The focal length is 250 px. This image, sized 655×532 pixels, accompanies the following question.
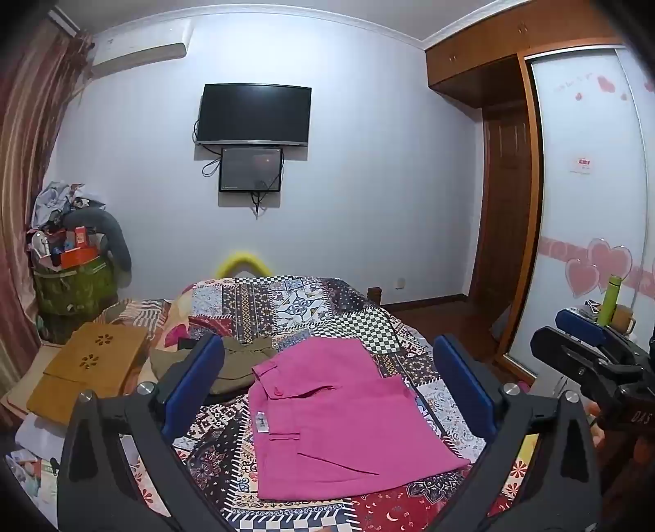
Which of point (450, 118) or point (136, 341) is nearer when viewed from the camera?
point (136, 341)

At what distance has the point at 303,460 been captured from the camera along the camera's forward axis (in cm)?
26.4

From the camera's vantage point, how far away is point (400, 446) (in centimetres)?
30.7

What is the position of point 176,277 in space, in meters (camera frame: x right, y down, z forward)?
(-1.052, 0.096, 1.512)

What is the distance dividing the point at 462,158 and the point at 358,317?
203.0cm

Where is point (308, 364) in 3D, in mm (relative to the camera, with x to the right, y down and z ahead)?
(-44, 221, 522)

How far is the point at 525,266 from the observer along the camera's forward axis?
1.10m

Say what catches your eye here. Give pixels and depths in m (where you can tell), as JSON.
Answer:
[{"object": "wooden lap desk", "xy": [90, 368]}, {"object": "full green hamper", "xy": [74, 282]}, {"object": "wardrobe", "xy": [590, 205]}, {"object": "patchwork bedspread", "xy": [287, 303], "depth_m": 0.926}]

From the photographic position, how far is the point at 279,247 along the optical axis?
1.71 metres

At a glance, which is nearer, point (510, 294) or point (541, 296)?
point (541, 296)

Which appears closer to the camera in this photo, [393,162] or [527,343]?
[527,343]

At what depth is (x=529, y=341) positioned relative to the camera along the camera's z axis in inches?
42.68

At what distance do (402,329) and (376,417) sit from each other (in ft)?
1.43

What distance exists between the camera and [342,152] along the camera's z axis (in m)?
1.66

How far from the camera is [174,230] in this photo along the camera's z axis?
143.7 centimetres

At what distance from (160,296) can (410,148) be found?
7.272 ft

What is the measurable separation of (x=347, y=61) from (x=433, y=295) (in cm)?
221.6

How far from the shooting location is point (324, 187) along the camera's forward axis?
1.69m
